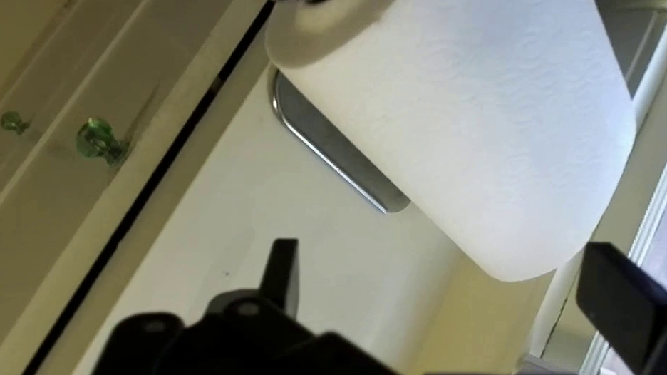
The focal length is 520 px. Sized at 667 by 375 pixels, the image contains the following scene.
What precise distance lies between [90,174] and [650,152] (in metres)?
0.562

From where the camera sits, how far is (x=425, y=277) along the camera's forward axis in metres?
0.514

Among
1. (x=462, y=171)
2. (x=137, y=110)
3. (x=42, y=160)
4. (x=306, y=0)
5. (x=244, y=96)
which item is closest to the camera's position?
(x=306, y=0)

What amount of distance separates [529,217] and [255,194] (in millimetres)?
197

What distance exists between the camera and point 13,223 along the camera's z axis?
0.509 metres

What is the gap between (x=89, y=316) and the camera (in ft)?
1.112

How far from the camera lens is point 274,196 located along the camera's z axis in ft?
1.267

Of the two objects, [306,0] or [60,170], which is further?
[60,170]

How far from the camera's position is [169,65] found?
0.423 meters

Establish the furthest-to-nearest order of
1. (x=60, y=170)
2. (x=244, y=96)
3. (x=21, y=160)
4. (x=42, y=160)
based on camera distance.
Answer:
(x=21, y=160) → (x=42, y=160) → (x=60, y=170) → (x=244, y=96)

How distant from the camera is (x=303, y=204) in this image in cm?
40.5

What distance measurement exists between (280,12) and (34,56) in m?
0.933

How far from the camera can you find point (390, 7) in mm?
251

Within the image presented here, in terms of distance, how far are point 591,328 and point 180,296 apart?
1.207ft

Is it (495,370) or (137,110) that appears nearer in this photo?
(137,110)

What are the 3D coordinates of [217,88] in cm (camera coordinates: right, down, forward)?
(-8.9, -7.6, 40.5)

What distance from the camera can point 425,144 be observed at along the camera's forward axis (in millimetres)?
310

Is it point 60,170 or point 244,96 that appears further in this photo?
point 60,170

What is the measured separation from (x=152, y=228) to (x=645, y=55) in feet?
1.818

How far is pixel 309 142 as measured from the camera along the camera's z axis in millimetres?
393

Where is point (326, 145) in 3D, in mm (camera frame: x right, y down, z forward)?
(-6, -32, 405)

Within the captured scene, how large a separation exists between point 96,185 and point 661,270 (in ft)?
1.770

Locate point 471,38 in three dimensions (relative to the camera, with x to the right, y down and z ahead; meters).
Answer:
(0.073, -0.079, 0.280)
